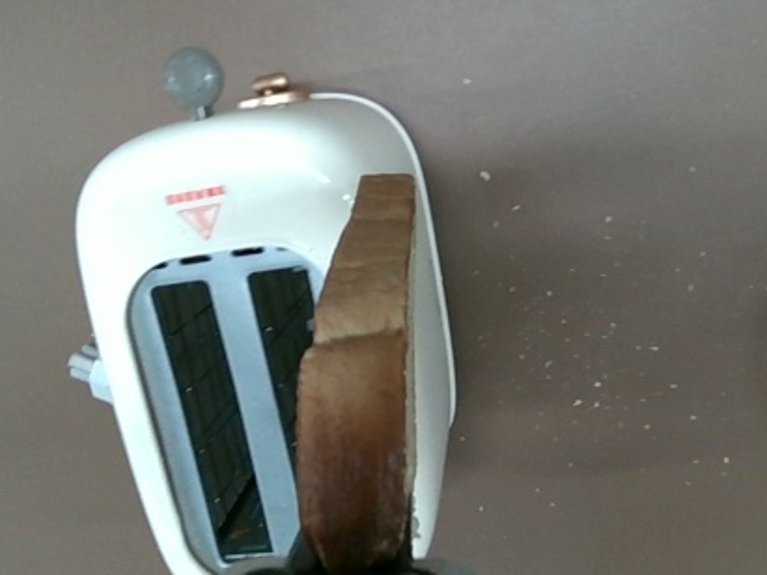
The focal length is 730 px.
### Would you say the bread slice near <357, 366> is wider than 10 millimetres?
Yes.

